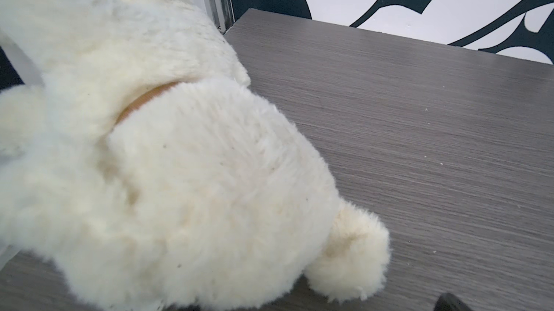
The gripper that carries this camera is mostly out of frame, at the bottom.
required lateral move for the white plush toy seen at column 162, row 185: left
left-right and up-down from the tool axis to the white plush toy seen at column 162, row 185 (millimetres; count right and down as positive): -50, -46
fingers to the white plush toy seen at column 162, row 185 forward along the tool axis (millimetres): 10
